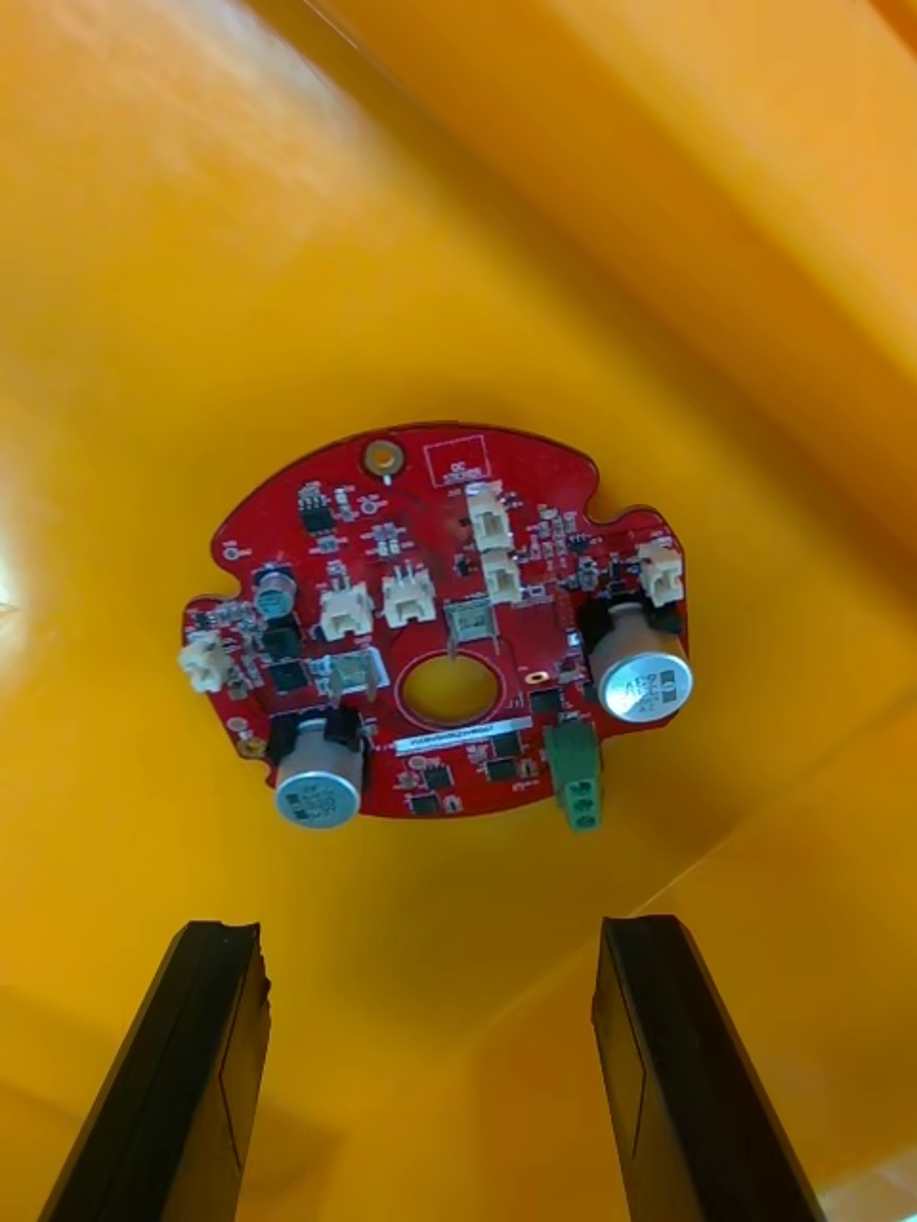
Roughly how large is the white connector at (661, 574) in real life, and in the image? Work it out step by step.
Physical span ≈ 1.0 cm
Opposite edges: (658, 546), (665, 604)
Span in the image = sqrt((665 - 658)^2 + (604 - 546)^2) = 58 px
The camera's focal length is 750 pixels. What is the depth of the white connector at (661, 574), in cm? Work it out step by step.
Distance from the camera = focal length * physical span / span in the image = 750 * 1.0 / 58 = 12.9 cm
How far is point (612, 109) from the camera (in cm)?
6.2
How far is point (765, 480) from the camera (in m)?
0.134
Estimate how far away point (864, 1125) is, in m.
0.117
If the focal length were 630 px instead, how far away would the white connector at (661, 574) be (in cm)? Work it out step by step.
Distance from the camera = focal length * physical span / span in the image = 630 * 1.0 / 58 = 10.9 cm
